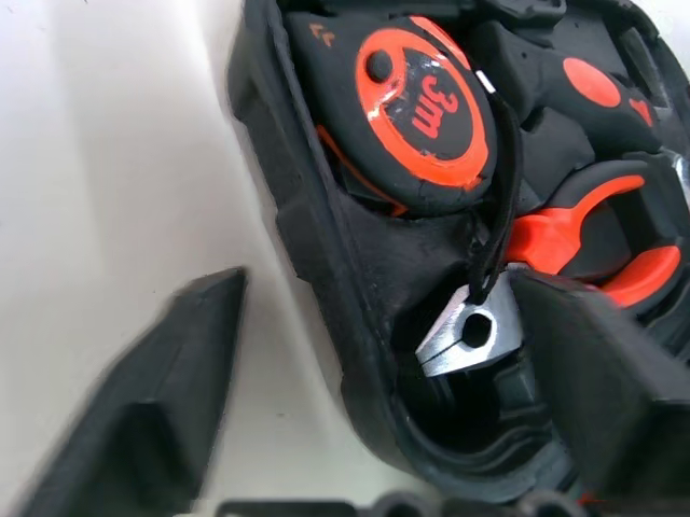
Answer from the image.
In this picture, how far from the camera is the spot at <405, 170>?
=> 104 mm
Let me check the distance from the spot at <405, 170> to the spot at <18, 444>.
=> 97 mm
What's the distance from my viewpoint to the spot at <561, 158>?
=> 142 mm
Looking at this photo, what's the depth of the spot at <406, 256>?
=> 105 mm
